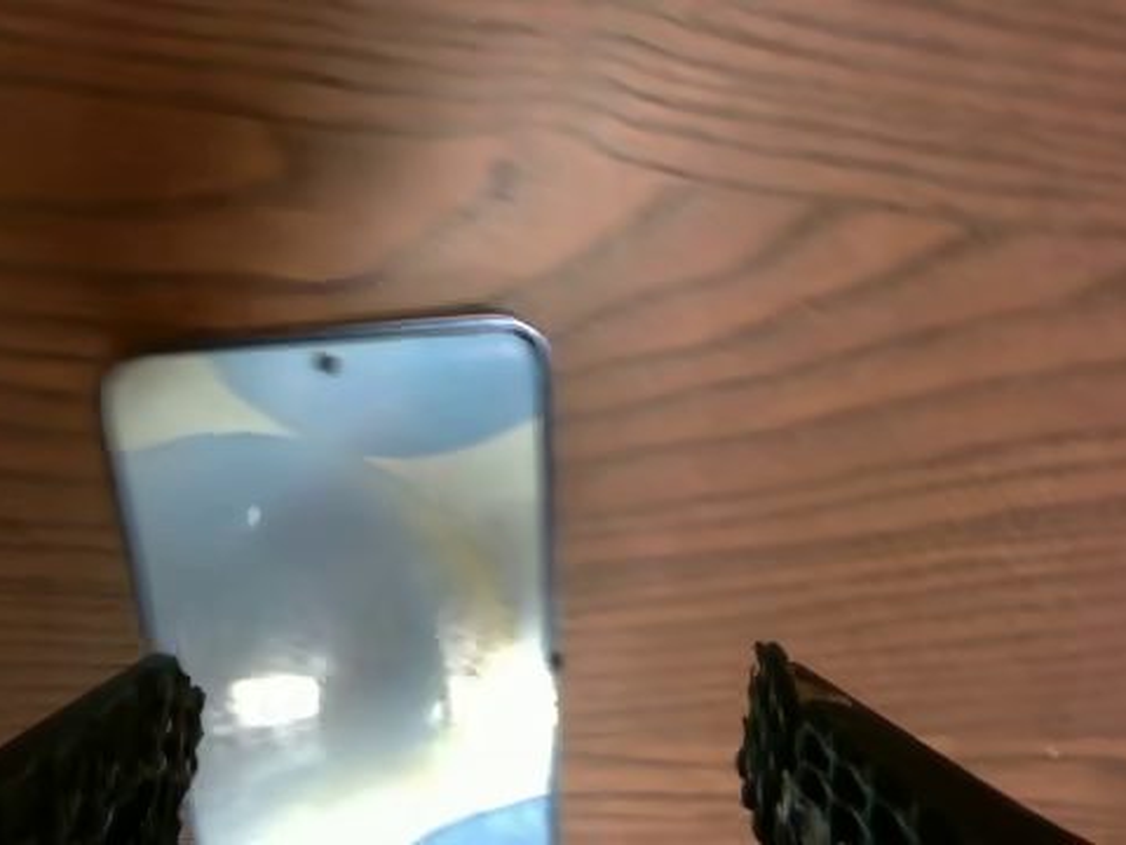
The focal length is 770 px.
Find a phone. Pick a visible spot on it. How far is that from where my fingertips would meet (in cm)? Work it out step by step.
Where the fingertips would meet: at (470, 693), depth ≈ 9.5 cm
Phone: at (331, 454), depth ≈ 13.5 cm
Forward = object depth - fingertip depth = 13.5 - 9.5 = 4.0 cm
Right of the fingertips ≈ -2.5 cm
Down from the fingertips ≈ -2.8 cm
Straight-line distance = √(forward² + right² + down²) = √(4.0² + (-2.5)² + (-2.8)²) = 5.5 cm
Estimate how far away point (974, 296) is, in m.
0.153
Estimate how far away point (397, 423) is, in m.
0.134
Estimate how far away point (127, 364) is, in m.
0.130
